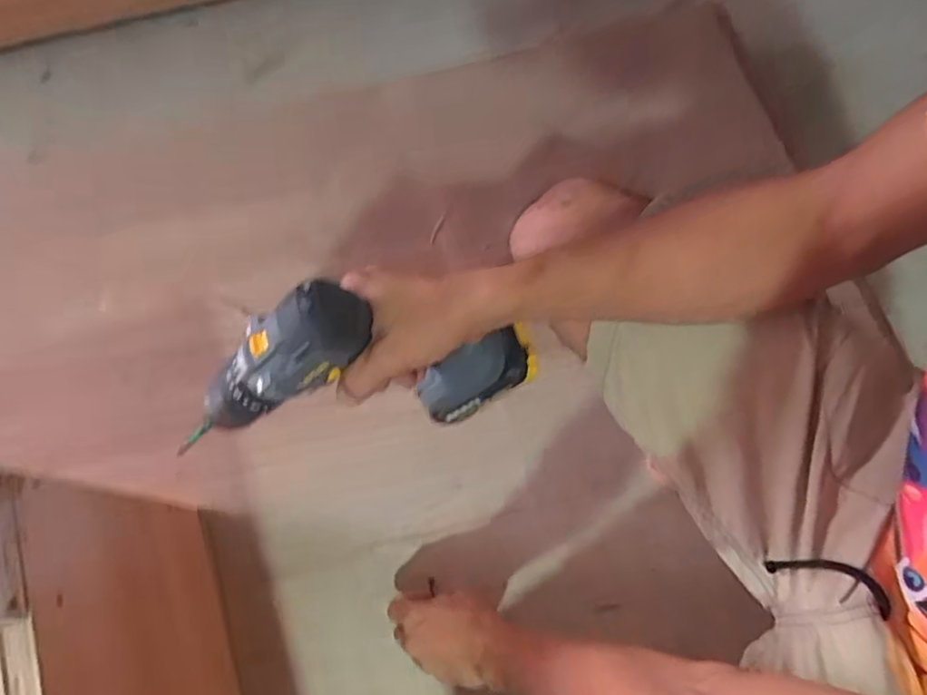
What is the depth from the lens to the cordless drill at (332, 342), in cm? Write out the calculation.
Opposite edges: (206, 394), (535, 355)
Actual size across the view ≈ 25.4 cm
Apparent size = √((535 − 206)² + (394 − 355)²) = 331 px
Focal length ≈ 660 px
Distance from the camera = focal length × actual size ÷ apparent size = 660 × 25.4 ÷ 331 = 50.6 cm
